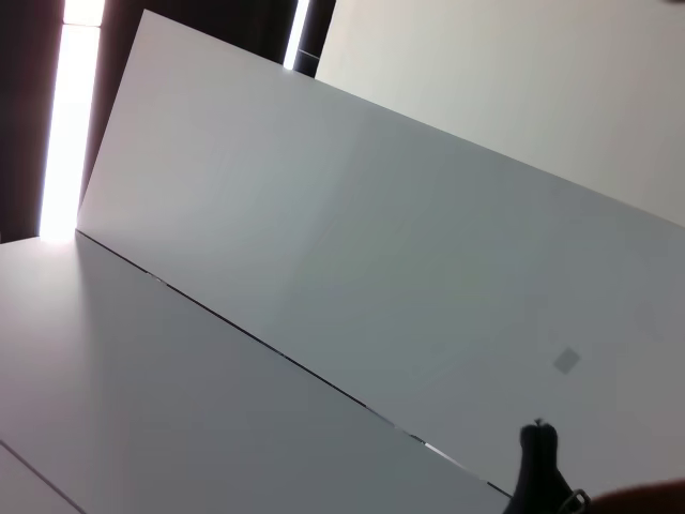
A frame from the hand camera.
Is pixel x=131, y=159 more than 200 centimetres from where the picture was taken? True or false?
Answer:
false
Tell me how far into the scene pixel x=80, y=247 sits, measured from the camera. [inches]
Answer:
about 41.8 inches
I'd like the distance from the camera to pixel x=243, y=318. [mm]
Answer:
about 998 millimetres
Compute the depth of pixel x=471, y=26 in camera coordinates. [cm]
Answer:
about 173.8 centimetres
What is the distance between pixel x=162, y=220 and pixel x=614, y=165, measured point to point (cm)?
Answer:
about 113.6 centimetres
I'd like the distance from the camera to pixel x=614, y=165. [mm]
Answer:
about 1620 millimetres
